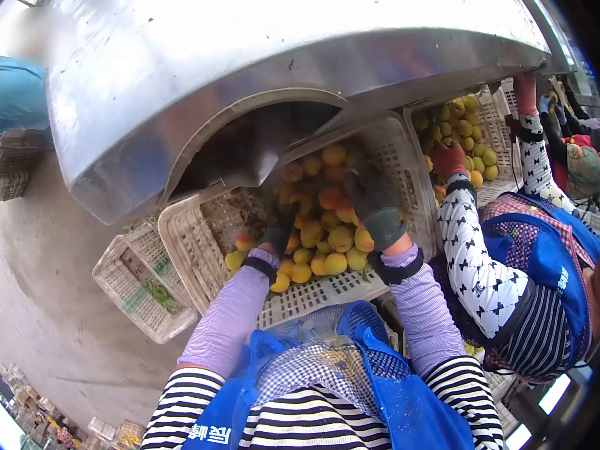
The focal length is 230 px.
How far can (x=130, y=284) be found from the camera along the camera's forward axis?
102.3 cm

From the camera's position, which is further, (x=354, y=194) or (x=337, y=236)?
(x=337, y=236)

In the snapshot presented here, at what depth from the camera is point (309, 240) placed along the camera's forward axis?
24.75 inches

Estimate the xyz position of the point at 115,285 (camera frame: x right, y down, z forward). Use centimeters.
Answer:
(-97.9, 33.8, 90.8)

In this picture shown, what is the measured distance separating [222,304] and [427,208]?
45.2 cm

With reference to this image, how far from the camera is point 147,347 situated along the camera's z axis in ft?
4.24

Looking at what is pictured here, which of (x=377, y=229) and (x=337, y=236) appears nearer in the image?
(x=377, y=229)

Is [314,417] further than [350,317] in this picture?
No

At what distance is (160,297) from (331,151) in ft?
4.05

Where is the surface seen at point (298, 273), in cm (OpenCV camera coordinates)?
(-0.2, 13.6, 63.6)

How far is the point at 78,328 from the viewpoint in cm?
137.5

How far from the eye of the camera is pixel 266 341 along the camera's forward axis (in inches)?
13.46

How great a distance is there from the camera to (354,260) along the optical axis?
0.58 m

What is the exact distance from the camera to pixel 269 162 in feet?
1.04

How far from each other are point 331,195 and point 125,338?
1992 millimetres

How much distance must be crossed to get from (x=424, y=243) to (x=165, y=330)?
4.258ft

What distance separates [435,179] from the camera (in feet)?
1.63

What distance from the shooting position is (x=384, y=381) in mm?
210

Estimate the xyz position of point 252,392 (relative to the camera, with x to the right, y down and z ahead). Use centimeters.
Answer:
(-4.3, 17.2, 18.5)

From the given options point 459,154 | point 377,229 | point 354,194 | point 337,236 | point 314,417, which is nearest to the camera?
point 314,417

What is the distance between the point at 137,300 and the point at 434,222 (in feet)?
4.54

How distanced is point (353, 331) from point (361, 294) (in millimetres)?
130

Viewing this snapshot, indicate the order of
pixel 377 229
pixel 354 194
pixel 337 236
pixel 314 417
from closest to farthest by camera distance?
1. pixel 314 417
2. pixel 377 229
3. pixel 354 194
4. pixel 337 236
